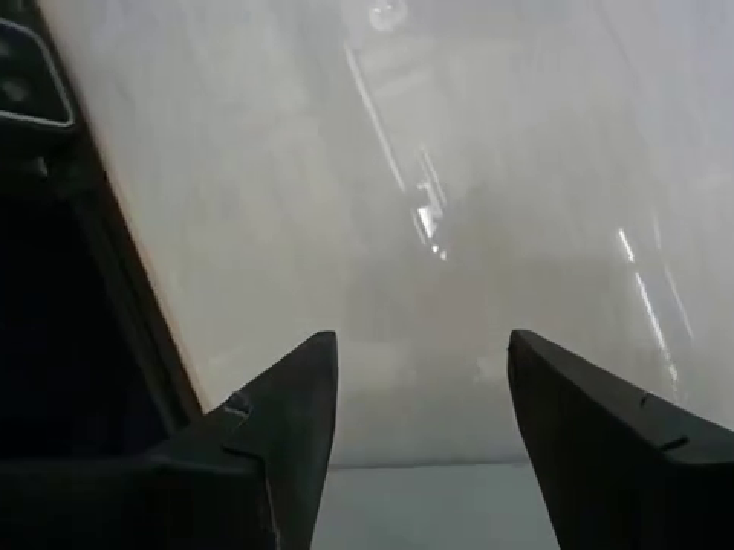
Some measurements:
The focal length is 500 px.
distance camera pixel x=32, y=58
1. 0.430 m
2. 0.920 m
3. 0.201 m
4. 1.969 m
3
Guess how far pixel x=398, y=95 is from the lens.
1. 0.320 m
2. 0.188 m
2
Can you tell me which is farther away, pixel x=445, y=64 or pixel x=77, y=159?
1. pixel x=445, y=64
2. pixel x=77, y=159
2
